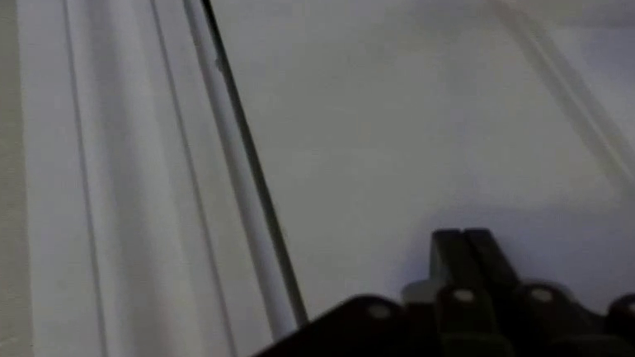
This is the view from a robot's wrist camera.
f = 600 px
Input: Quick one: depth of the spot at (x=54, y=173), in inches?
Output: 8 in.
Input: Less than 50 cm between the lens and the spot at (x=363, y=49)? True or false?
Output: True.
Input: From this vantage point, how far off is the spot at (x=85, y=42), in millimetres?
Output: 242 mm.
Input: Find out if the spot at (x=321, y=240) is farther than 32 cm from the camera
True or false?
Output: False.
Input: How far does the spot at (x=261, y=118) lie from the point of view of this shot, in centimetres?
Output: 22 cm.
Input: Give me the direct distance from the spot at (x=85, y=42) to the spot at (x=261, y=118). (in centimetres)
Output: 8 cm.
